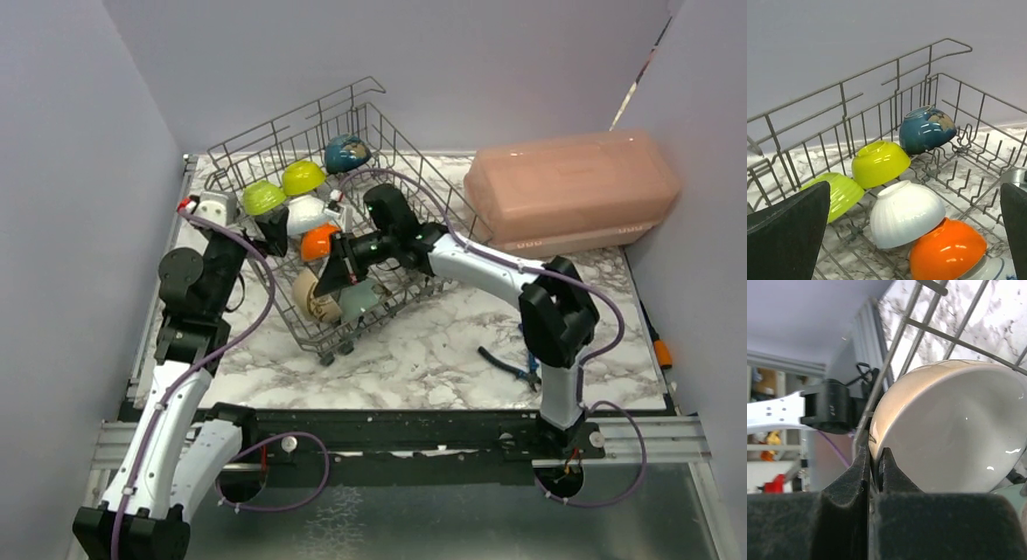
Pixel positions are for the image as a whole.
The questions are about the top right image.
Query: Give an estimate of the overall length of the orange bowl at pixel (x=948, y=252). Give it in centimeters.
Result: 10.8
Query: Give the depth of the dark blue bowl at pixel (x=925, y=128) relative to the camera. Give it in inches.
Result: 21.5
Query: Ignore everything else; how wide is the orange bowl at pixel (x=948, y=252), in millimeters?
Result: 66
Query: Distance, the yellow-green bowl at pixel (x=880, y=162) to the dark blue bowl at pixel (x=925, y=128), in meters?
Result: 0.112
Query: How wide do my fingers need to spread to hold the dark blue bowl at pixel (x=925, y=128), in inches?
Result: 4.4
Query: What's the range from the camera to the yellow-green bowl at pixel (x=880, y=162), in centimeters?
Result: 49.4
